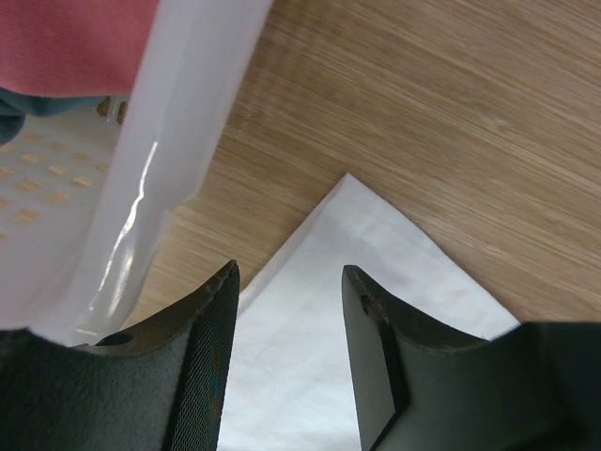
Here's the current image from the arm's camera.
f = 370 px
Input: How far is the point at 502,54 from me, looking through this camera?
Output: 15.4 centimeters
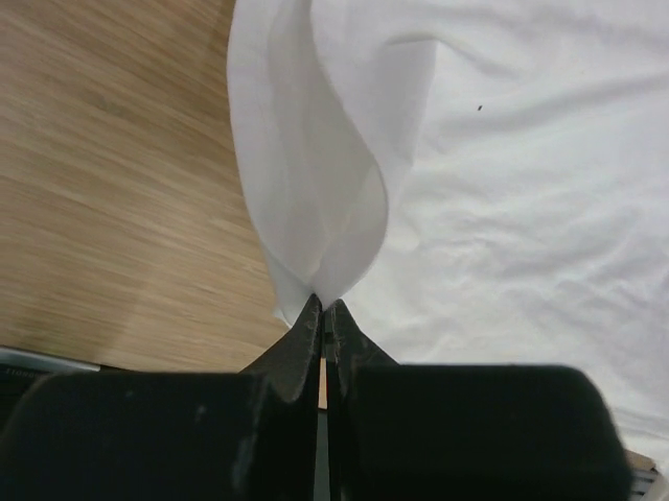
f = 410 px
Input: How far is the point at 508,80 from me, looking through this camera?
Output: 26.7 centimeters
